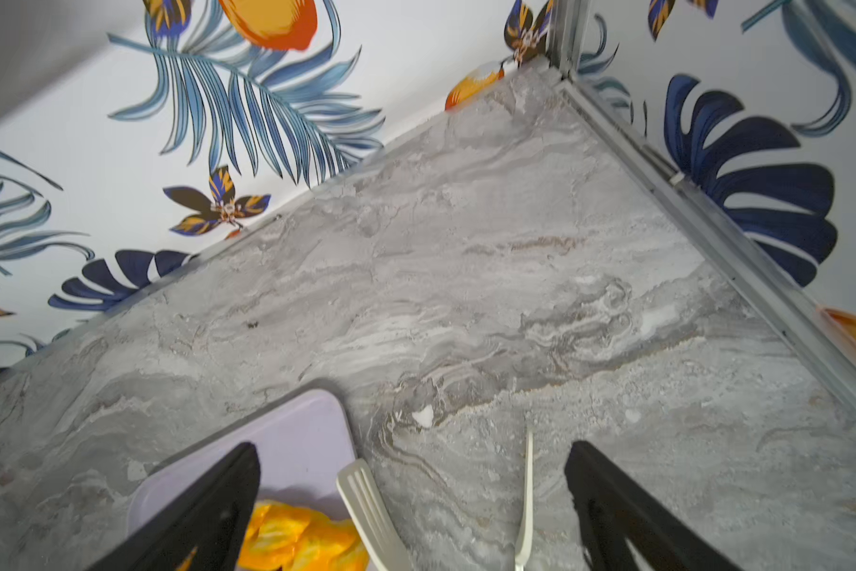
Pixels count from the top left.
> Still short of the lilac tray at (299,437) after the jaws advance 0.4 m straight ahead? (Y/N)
N
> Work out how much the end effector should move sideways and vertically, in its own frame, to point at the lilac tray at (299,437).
left: 0.128 m, down: 0.195 m
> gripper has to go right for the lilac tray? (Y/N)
N
